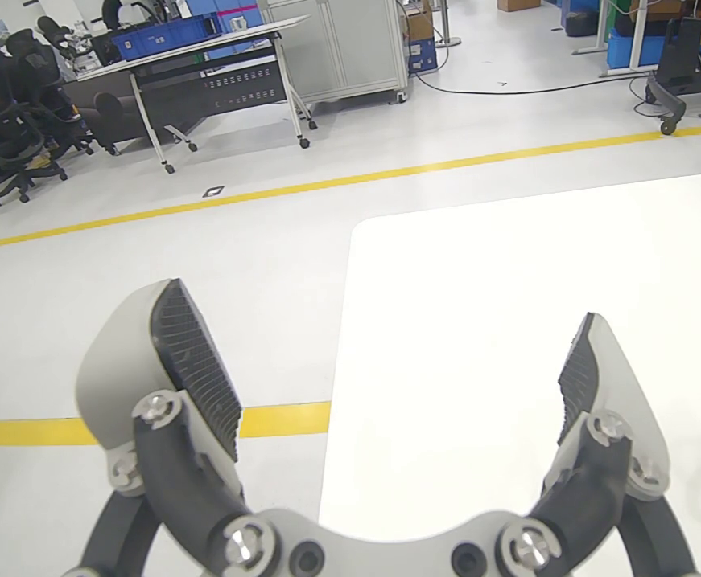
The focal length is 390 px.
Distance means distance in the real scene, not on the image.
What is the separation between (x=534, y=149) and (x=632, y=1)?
1843 mm

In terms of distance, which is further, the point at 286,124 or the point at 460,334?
the point at 286,124

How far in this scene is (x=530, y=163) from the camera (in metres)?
1.924

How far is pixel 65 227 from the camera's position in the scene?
2712mm

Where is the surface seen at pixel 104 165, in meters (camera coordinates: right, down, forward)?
(-2.163, -1.077, 3.550)

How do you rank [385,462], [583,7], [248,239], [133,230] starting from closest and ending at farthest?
1. [385,462]
2. [248,239]
3. [133,230]
4. [583,7]

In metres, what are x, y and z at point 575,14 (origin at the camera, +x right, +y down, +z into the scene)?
(2.343, -2.895, 3.711)

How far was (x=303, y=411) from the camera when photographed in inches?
46.84

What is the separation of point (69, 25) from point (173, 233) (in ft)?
9.774

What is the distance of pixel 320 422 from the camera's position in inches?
44.96

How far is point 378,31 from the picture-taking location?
9.298 ft

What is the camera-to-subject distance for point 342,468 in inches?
11.37

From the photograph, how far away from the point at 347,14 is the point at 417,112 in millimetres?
876

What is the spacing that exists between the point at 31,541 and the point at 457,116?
9.608 ft

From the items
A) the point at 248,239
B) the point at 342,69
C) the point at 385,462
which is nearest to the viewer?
the point at 385,462

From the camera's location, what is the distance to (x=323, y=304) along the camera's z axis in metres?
1.526

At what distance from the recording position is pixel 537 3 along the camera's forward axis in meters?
5.102

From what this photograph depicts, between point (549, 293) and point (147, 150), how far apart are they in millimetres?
3981

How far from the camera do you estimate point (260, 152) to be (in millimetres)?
2876

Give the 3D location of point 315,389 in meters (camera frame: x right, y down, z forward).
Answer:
(-0.109, 0.323, 1.243)

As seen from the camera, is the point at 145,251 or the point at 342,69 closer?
the point at 145,251

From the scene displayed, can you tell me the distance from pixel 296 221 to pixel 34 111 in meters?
3.283

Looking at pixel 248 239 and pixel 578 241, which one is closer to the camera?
pixel 578 241
